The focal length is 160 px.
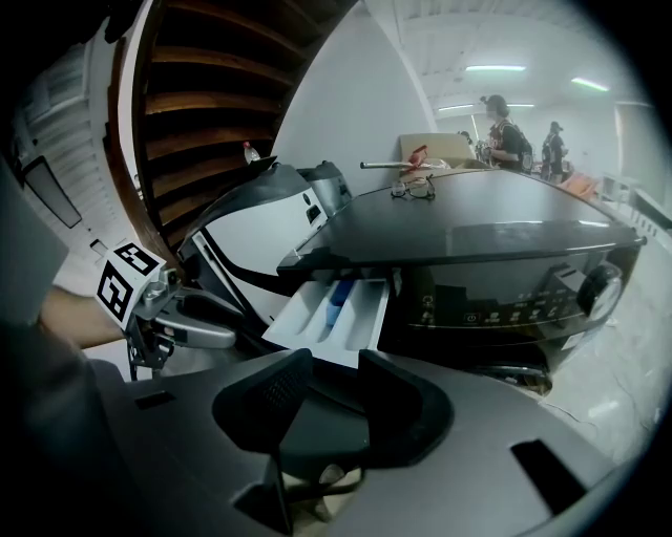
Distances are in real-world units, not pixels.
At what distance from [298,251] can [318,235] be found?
2.57 inches

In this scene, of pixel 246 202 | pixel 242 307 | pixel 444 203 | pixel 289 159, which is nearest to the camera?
pixel 444 203

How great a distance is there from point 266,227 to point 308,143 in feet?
4.474

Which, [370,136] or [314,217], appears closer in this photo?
[314,217]

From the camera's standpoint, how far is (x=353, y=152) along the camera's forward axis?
124.7cm

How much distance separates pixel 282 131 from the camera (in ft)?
4.055

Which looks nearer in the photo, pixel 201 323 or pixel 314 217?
pixel 201 323

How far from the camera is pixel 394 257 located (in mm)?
170

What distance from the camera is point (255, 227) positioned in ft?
1.514

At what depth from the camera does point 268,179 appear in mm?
471

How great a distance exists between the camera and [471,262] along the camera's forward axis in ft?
0.392

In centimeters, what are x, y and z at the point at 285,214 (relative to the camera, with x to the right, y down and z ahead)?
(-15.8, -18.8, 49.6)

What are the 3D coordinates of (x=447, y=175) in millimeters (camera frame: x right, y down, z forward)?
(399, -332, 429)

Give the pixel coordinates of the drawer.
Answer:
(321,309)

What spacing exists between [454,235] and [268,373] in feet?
0.708

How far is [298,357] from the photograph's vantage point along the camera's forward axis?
0.086m

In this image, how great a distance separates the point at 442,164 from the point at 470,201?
726mm

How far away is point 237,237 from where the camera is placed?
0.470 metres
